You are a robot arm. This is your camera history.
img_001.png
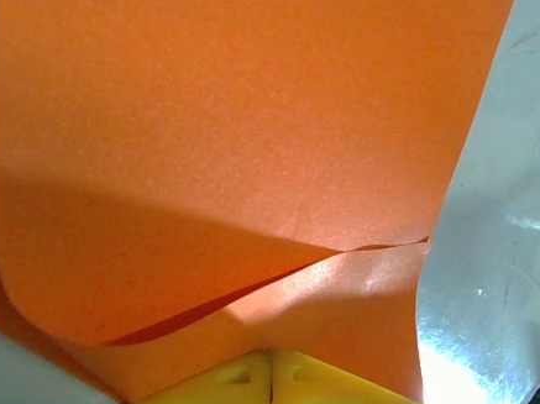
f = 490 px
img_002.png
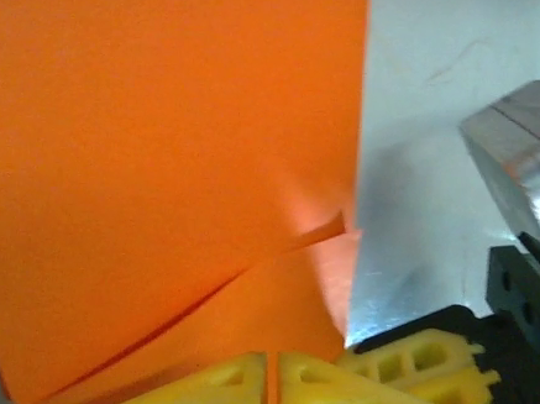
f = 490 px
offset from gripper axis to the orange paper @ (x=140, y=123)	2.5 cm left, 4.5 cm up
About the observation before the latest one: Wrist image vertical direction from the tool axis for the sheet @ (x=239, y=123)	up
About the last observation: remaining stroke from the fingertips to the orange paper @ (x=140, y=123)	1.8 cm
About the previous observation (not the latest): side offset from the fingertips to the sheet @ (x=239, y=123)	0.5 cm left
